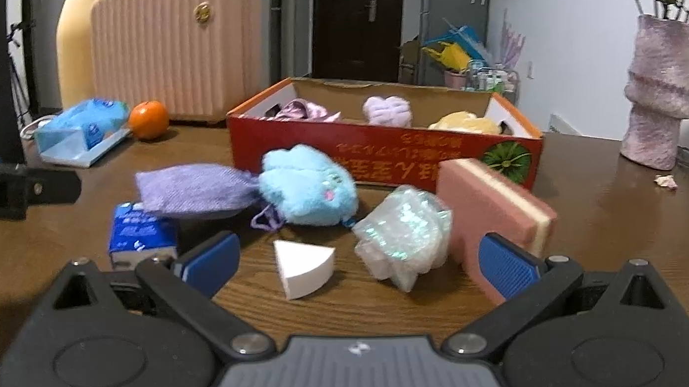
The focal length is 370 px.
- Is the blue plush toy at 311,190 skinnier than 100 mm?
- Yes.
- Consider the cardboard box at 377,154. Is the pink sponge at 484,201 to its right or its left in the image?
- Right.
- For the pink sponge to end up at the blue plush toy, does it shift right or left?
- Left.
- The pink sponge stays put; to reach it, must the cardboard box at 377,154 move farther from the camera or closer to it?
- Closer.
